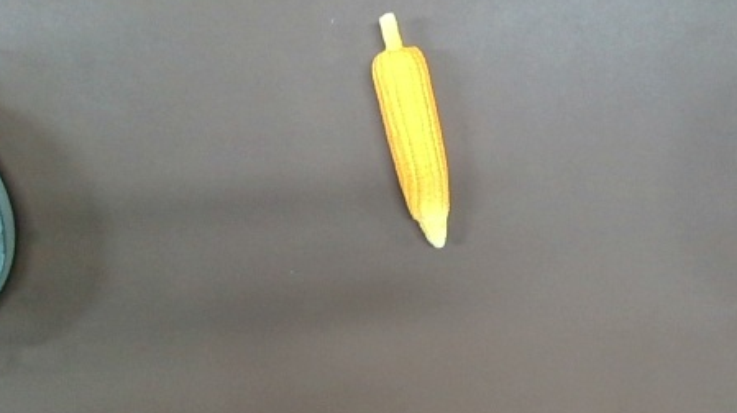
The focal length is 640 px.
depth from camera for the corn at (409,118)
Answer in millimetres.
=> About 542 mm.
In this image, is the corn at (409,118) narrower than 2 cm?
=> No.
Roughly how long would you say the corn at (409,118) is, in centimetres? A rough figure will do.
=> About 21 cm.
